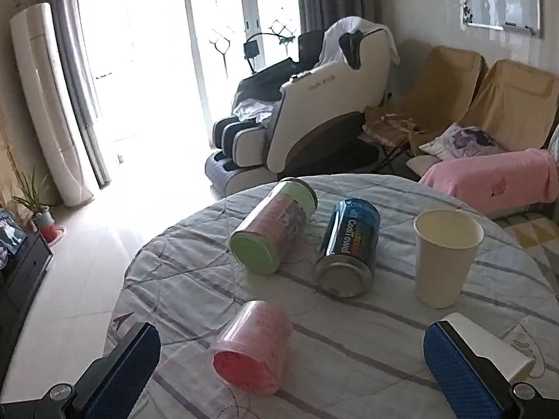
Can you measure the pink cup seen at (249, 355) to the blue can seen at (344, 270), in centimetres? Tell me briefly.
Straight line: 13.4 cm.
Could you check which is nearer to the camera, the white cup seen at (450, 238) or the pink cup seen at (249, 355)? Tell me briefly.
The pink cup is nearer the lens.
Check whether the blue can measures more than 9 cm from side to side. (yes/no)
No
